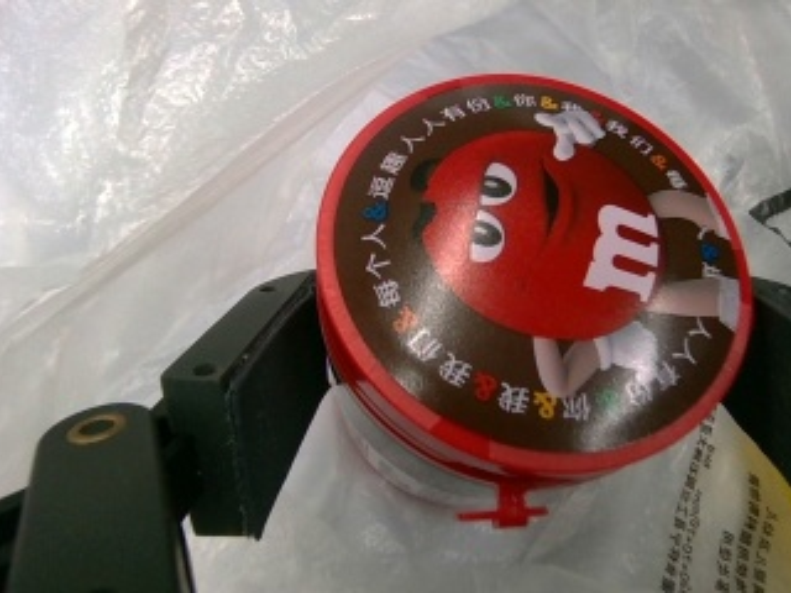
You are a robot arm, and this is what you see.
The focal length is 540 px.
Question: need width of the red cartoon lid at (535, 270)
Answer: Approx. 59mm.

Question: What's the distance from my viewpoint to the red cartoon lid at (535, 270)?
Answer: Approx. 71mm.

